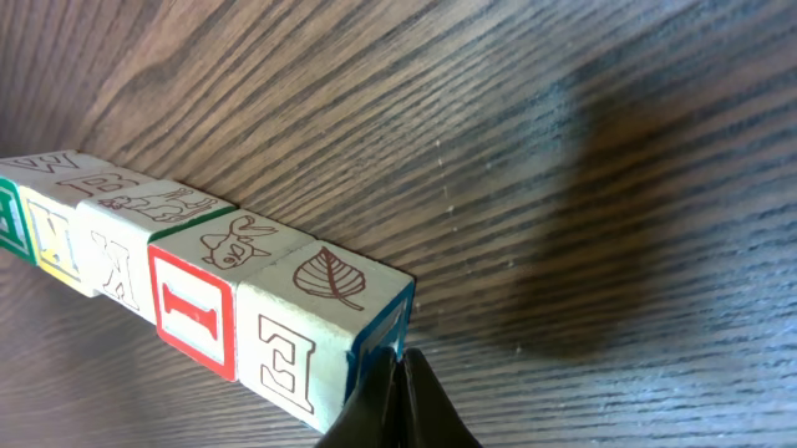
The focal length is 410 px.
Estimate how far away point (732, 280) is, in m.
0.072
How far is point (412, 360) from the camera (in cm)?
8.4
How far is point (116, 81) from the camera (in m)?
0.132
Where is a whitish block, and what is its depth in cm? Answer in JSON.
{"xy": [325, 304], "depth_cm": 8.6}
